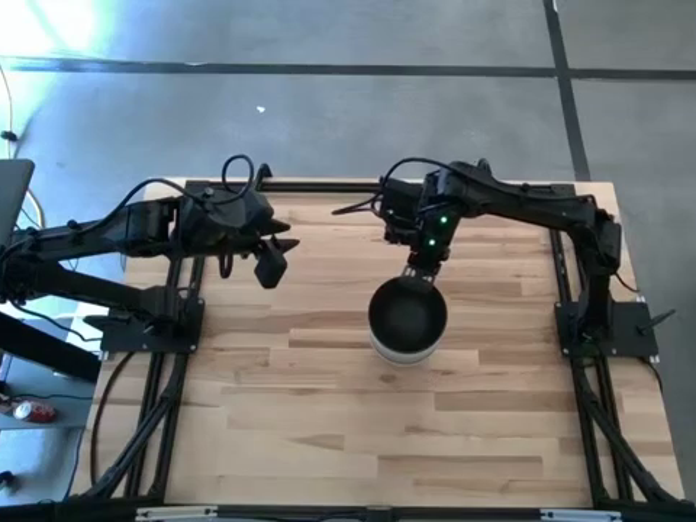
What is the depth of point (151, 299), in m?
0.90
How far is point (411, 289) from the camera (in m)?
0.77
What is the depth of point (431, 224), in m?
0.74
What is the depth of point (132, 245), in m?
0.64
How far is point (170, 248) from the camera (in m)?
0.65
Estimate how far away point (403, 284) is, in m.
0.77
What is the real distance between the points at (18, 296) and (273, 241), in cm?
39.5
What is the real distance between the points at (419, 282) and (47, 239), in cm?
55.4
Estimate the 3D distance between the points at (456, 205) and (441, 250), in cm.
14.4
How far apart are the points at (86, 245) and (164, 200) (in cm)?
12.2
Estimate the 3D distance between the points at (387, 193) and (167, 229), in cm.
32.8
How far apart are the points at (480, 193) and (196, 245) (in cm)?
42.0
